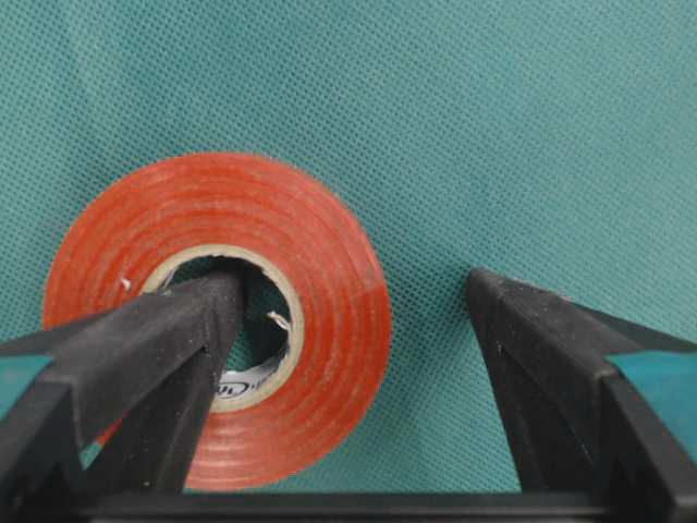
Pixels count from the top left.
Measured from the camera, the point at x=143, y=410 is 14 cm away.
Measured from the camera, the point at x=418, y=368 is 17 cm away.
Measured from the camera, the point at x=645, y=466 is 8 cm away.
